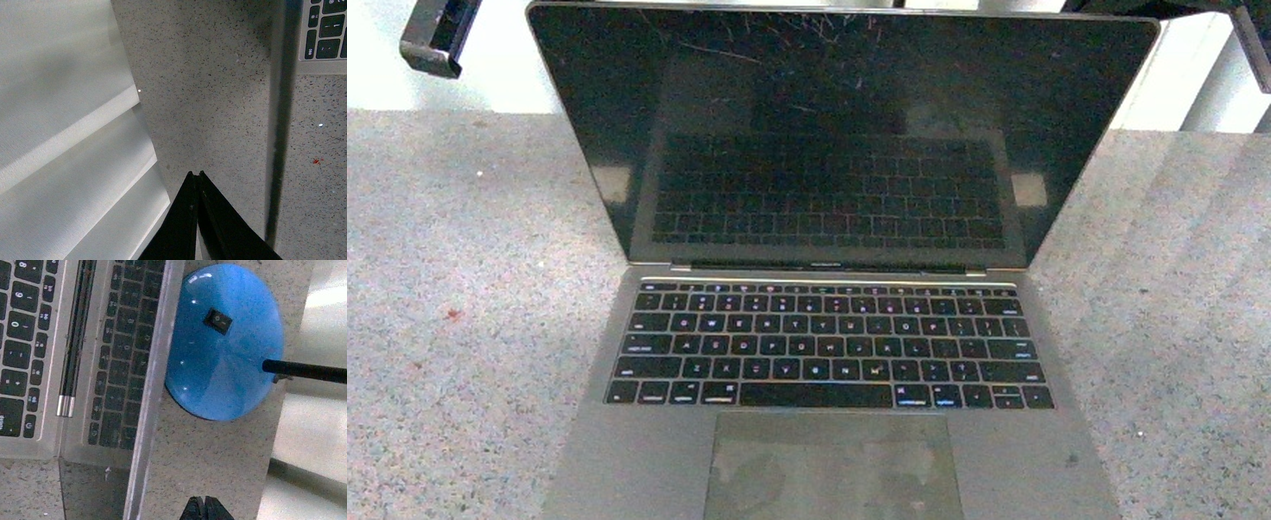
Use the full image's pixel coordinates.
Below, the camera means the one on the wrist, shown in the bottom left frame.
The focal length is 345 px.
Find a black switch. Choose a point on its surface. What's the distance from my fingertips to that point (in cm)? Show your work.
Where the fingertips would meet: pixel (193, 508), depth ≈ 10.0 cm
Black switch: pixel (218, 321), depth ≈ 27.5 cm
Ahead = object depth - fingertip depth = 27.5 - 10.0 = 17.5 cm
Right of the fingertips ≈ 3.3 cm
Down from the fingertips ≈ -11.0 cm
Distance = √(ahead² + right² + down²) = √(17.5² + 3.3² + (-11.0)²) = 20.9 cm
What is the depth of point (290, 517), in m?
0.36
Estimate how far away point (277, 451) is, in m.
0.39
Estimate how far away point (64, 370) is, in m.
0.25
